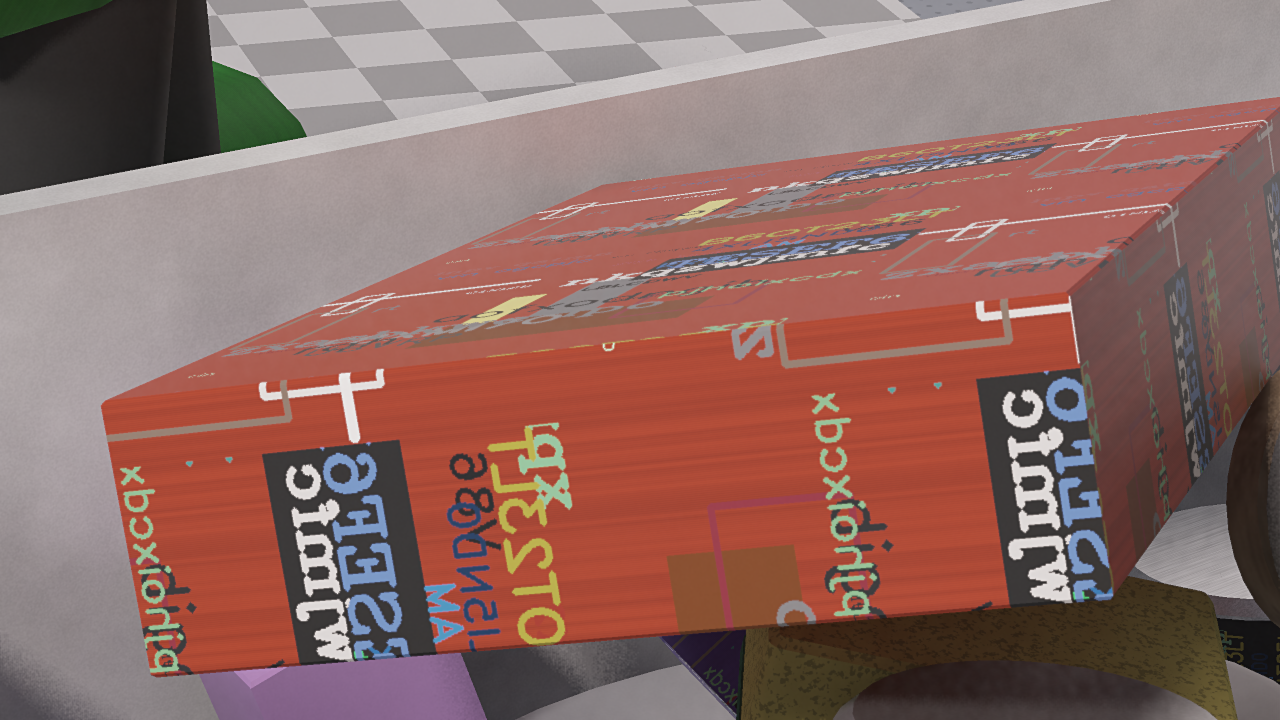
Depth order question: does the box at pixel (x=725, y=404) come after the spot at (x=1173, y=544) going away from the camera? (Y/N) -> N
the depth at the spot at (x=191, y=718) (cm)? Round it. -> 95 centimetres
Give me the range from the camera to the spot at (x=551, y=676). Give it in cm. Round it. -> 102 centimetres
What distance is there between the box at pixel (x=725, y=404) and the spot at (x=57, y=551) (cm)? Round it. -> 33 centimetres
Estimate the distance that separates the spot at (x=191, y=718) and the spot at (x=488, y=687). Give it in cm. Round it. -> 10 centimetres
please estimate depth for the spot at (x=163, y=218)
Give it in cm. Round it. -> 89 centimetres
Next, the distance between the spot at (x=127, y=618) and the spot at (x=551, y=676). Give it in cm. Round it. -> 15 centimetres
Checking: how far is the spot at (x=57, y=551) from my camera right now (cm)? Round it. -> 91 centimetres
